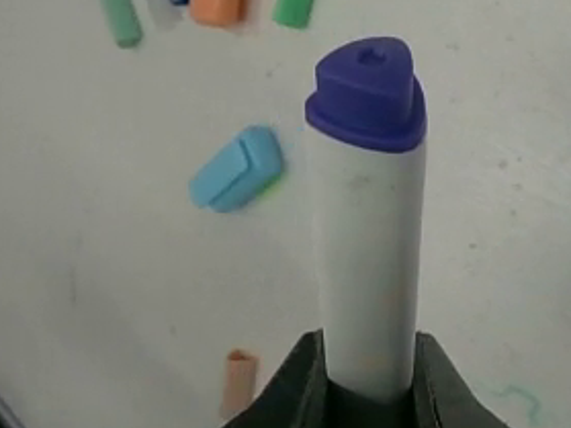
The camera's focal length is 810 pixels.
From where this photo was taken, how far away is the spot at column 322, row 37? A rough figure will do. Approx. 314 mm.
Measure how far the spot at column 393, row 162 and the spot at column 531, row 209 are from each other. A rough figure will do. Approx. 174 mm.
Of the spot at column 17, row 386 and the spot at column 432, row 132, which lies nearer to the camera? The spot at column 432, row 132.
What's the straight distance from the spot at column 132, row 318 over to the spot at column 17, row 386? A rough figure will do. Approx. 153 mm.
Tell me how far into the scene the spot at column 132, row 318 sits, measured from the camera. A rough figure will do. Approx. 434 mm.
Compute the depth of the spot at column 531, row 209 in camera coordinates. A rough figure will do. Approx. 254 mm.
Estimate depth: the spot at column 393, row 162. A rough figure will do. Approx. 93 mm.
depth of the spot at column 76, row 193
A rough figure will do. Approx. 463 mm.
